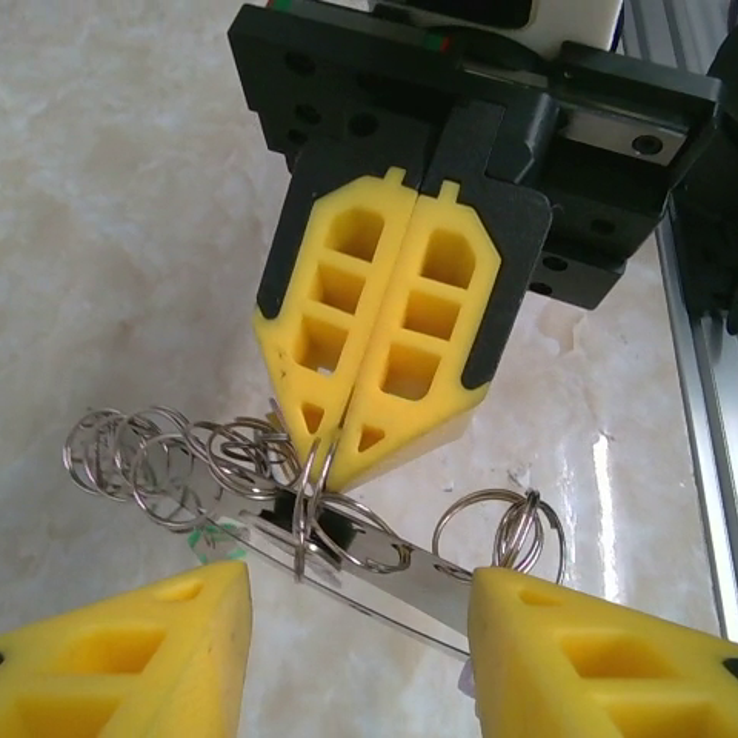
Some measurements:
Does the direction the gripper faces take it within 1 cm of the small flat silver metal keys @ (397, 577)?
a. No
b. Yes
a
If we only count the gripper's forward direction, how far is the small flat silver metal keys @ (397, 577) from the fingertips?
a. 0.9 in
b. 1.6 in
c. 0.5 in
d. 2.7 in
a
